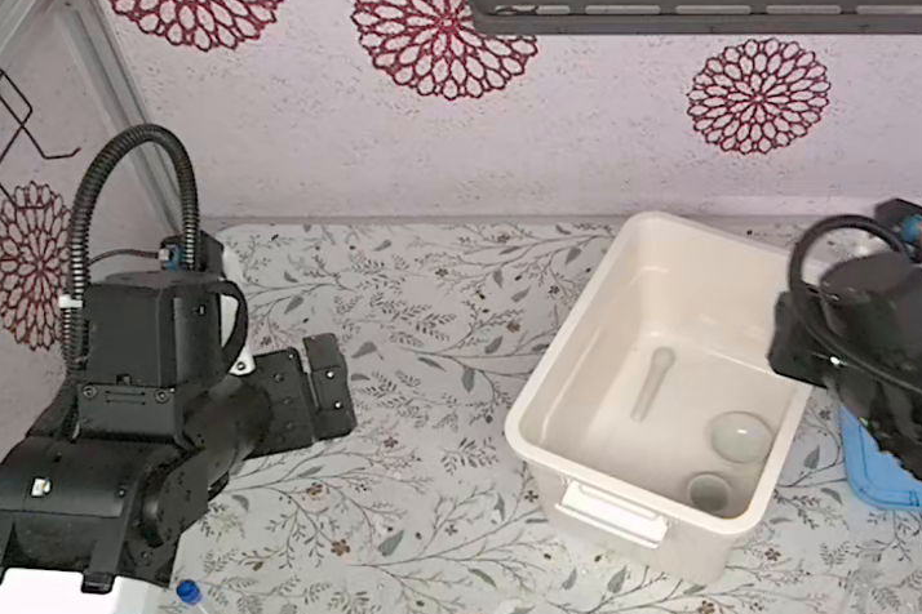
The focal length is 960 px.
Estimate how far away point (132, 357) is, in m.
0.479
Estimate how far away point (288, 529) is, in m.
0.967
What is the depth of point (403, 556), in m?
0.954
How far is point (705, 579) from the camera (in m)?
0.929
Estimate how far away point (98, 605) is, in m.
0.415
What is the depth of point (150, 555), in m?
0.449
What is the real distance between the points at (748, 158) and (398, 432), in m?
0.553
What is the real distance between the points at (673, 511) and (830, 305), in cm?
27.0
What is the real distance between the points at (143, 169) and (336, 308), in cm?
29.8
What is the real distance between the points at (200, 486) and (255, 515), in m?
0.527
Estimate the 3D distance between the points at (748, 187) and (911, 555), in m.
0.520
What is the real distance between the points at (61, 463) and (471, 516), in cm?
56.9
